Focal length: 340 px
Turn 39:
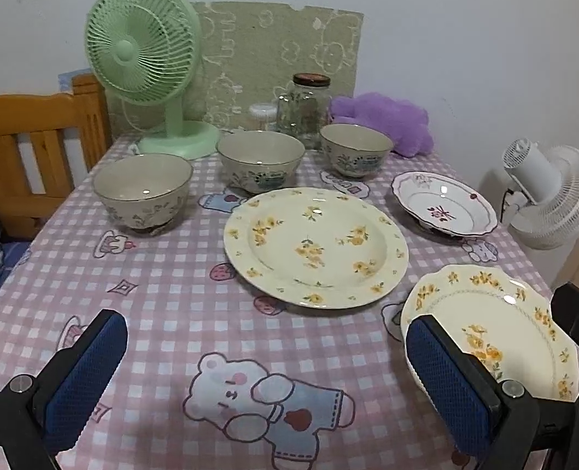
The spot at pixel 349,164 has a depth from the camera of 511 mm.
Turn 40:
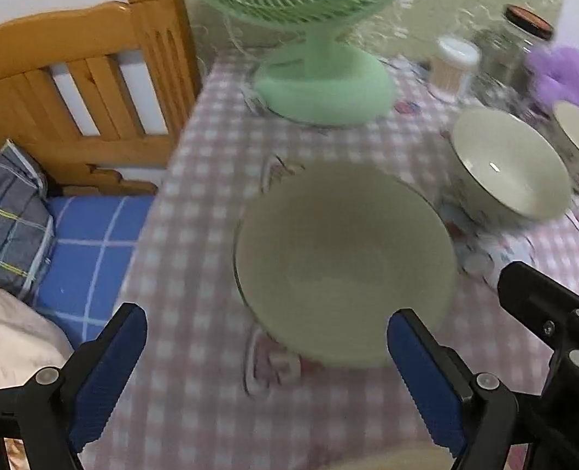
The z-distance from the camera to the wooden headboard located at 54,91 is 485 mm.
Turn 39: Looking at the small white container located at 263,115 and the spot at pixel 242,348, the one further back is the small white container located at 263,115.
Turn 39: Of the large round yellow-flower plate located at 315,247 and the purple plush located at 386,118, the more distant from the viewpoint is the purple plush.
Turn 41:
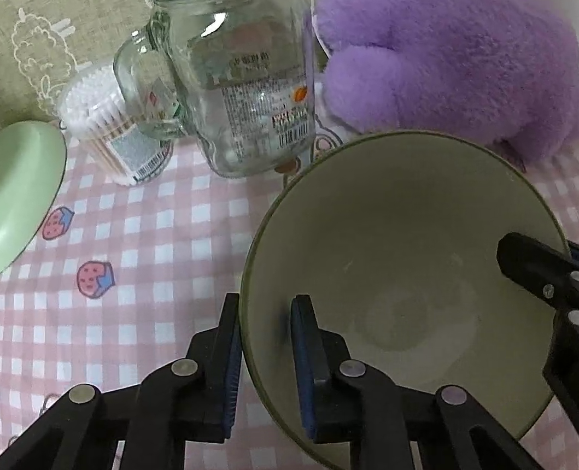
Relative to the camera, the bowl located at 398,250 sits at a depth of 145 mm.
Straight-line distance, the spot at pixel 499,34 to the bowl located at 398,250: 145 mm.
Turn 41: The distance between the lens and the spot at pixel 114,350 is 167 mm.
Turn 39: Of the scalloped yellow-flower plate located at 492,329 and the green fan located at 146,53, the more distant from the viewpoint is the green fan.
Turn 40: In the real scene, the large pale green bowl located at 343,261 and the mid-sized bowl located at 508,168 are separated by 197 mm, point to point.
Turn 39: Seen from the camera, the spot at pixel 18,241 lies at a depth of 752 mm.
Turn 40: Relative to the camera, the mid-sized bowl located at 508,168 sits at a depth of 268 mm.
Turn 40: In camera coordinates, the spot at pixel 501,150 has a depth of 264 mm.
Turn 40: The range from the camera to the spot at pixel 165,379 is 204 mm.
